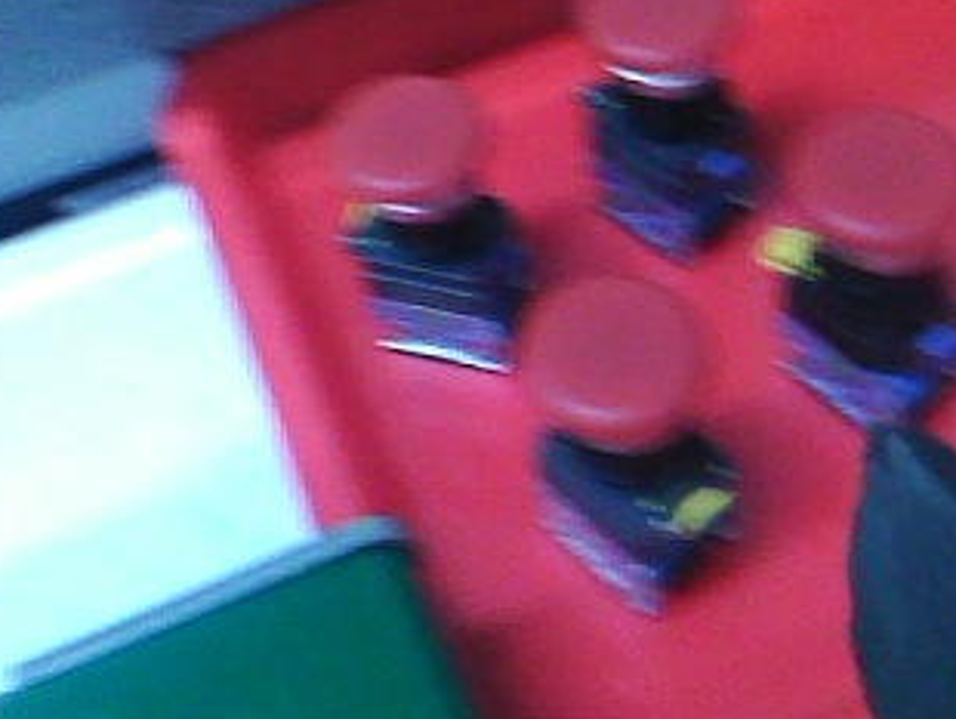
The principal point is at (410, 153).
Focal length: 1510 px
In the camera's frame, with x right, y down, z forward, what is the (x, y, z) position of the red button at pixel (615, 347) in millimetres?
Answer: [41, 39, 300]
